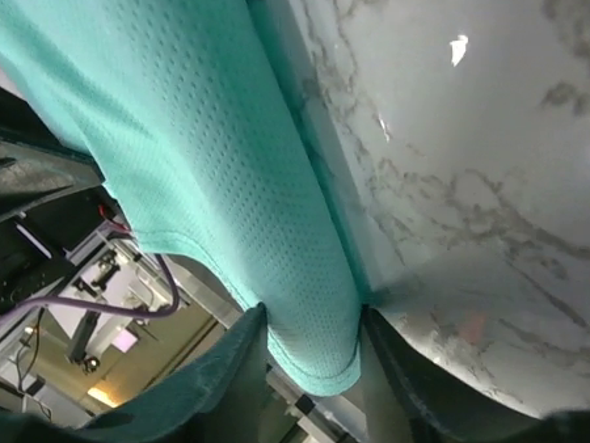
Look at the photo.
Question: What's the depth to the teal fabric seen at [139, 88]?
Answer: 3.6 inches

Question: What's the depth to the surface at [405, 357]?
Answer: 3.9 inches

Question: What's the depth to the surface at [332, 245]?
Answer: 4.5 inches

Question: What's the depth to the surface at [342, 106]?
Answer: 2.9 inches

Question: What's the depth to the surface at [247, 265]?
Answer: 4.6 inches

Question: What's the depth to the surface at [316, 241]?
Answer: 4.3 inches

